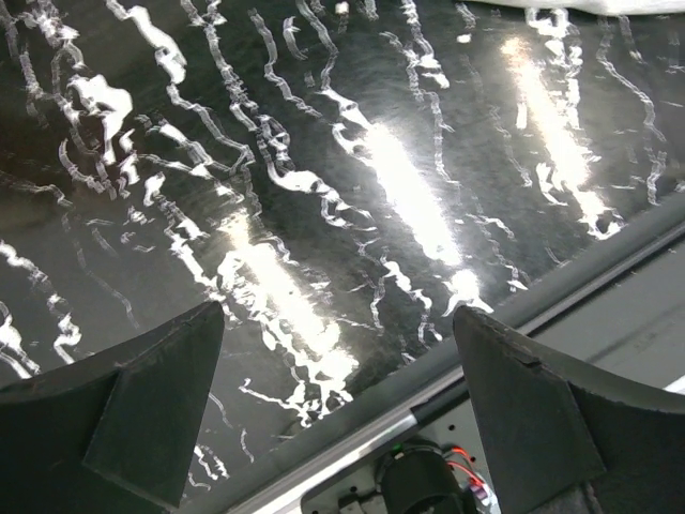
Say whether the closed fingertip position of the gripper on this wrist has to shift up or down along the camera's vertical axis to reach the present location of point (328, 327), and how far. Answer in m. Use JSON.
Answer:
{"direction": "down", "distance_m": 0.034}

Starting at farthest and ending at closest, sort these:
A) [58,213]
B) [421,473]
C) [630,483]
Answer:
[421,473], [58,213], [630,483]

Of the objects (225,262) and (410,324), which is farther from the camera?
(410,324)

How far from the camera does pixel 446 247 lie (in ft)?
1.089

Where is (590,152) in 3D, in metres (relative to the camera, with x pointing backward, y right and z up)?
(-0.328, 0.196, 0.086)

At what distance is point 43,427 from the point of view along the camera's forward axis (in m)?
0.060

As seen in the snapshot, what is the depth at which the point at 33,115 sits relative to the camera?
27.9cm

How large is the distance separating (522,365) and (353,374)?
26.3cm

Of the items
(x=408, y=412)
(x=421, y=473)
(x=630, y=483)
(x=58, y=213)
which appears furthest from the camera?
(x=408, y=412)

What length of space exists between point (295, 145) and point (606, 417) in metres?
0.272

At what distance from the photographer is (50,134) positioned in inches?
11.11

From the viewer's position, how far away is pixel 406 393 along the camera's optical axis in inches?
14.66

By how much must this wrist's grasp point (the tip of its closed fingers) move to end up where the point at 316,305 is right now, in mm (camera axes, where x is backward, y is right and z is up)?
(-181, -20, -16)

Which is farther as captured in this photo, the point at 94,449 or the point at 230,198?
the point at 230,198

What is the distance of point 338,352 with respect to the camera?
1.117 feet

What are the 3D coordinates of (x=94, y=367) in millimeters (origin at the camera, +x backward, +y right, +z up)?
(-85, -51, -22)

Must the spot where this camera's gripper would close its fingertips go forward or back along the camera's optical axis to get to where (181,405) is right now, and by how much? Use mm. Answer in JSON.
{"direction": "back", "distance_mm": 38}

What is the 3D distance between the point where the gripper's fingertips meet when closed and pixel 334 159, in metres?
0.184

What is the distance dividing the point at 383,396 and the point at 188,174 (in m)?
0.243

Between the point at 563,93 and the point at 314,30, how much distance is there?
0.193 meters

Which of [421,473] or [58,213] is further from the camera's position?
[421,473]

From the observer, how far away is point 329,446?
0.374m

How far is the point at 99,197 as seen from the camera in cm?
29.4

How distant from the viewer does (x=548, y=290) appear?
1.155 feet

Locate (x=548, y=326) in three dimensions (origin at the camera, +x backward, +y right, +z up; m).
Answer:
(-0.358, 0.176, -0.056)

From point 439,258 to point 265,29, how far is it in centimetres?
20.9

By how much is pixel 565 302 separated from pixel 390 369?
0.535ft
